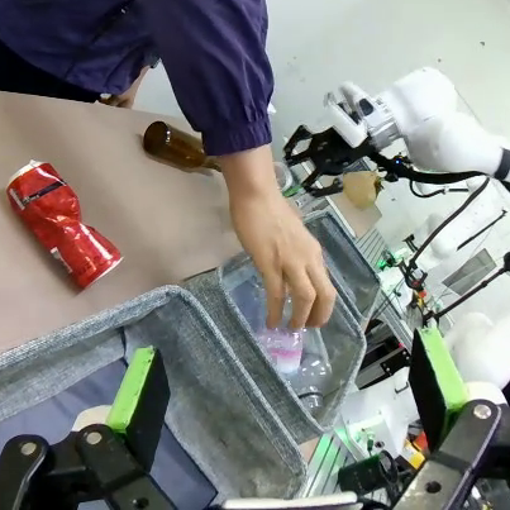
A gripper closing on the crushed red can needs an opening of about 5 centimetres.
From the viewpoint of this photo, the crushed red can is 40 centimetres away.
